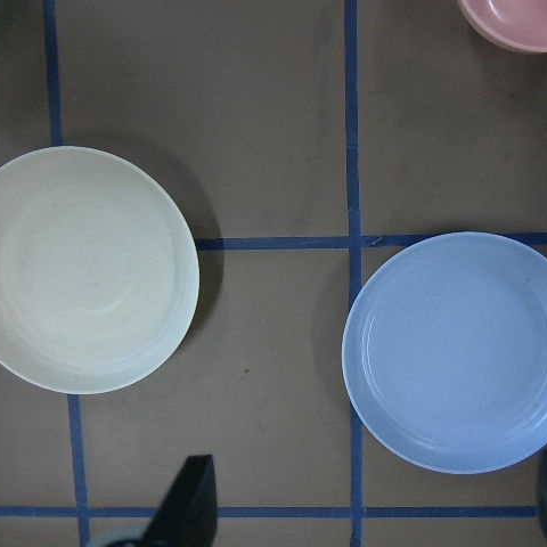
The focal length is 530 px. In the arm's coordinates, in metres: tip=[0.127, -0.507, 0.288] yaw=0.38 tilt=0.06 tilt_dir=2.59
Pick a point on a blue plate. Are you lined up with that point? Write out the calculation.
Blue plate: at (466, 341)
Going straight down, the gripper lands at: (361, 327)
Gap right in the image ≈ 0.090 m
Gap up in the image ≈ -0.014 m
Image right, in the arm's axes = (cos(yaw), sin(yaw)) = (cos(0.38), sin(0.38)) = (0.929, 0.371)
Image up, in the arm's axes = (-sin(yaw), cos(yaw)) = (-0.371, 0.929)
Move = gap right * image right + gap up * image up = 0.090 * (0.929, 0.371) + (-0.014) * (-0.371, 0.929) = (0.089, 0.020) m
New position = tip + move = (0.127, -0.507) + (0.089, 0.020) = (0.216, -0.487) m
Length of the move = sqrt(0.089^2 + 0.020^2) = 0.091 m
Lined up (within 0.02 m)? 0.091 >= 0.02, so no
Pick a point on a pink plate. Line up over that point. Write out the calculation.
Pink plate: at (520, 25)
Going straight down, the gripper lands at: (361, 327)
Gap right in the image ≈ 0.127 m
Gap up in the image ≈ 0.240 m
Image right, in the arm's axes = (cos(yaw), sin(yaw)) = (cos(0.38), sin(0.38)) = (0.929, 0.371)
Image up, in the arm's axes = (-sin(yaw), cos(yaw)) = (-0.371, 0.929)
Move = gap right * image right + gap up * image up = 0.127 * (0.929, 0.371) + 0.240 * (-0.371, 0.929) = (0.029, 0.270) m
New position = tip + move = (0.127, -0.507) + (0.029, 0.270) = (0.156, -0.237) m
Length of the move = sqrt(0.029^2 + 0.270^2) = 0.272 m
Already lined up (within 0.02 m)? 0.272 >= 0.02, so no
